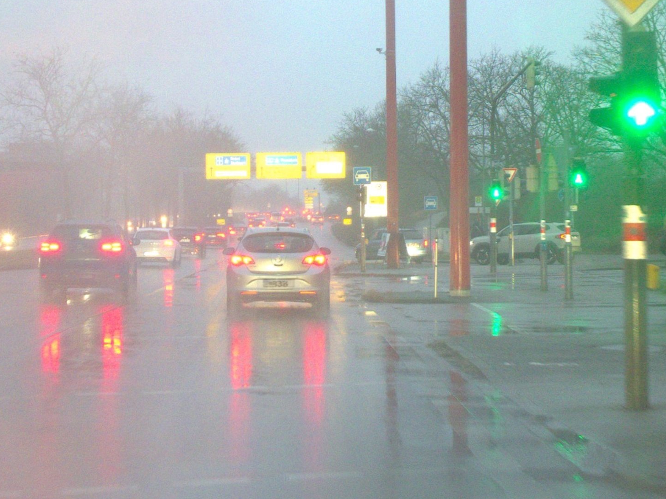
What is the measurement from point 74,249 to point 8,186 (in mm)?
20596

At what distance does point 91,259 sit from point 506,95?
1975 cm

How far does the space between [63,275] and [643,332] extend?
2337 centimetres

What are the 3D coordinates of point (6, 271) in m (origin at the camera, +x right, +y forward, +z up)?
(-10.66, 51.37, -0.72)

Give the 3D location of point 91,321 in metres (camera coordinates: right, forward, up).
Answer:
(-4.88, 31.88, -1.44)

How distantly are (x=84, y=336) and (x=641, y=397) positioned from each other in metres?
23.3

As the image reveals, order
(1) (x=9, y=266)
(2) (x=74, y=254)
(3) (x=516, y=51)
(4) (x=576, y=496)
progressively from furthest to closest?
(1) (x=9, y=266) > (2) (x=74, y=254) > (3) (x=516, y=51) > (4) (x=576, y=496)

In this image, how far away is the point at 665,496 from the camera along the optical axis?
9453mm

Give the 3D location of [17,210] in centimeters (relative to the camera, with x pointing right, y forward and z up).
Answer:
(-1033, 5147, 126)

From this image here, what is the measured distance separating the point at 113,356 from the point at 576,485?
22.8 metres

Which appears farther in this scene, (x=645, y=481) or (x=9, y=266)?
(x=9, y=266)

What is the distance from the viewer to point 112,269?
3192 centimetres

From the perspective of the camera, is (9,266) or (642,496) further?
(9,266)

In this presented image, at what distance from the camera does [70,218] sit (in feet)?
104

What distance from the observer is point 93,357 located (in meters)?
31.8

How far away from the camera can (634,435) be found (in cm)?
951

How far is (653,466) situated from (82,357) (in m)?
23.3

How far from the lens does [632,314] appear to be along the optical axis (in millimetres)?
9564

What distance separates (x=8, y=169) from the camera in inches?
2025

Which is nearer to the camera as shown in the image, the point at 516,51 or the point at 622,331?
the point at 622,331

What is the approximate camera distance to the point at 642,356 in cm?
961

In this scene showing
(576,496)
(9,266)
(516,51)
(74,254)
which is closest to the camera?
(576,496)

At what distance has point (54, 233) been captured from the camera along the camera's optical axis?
31.7m
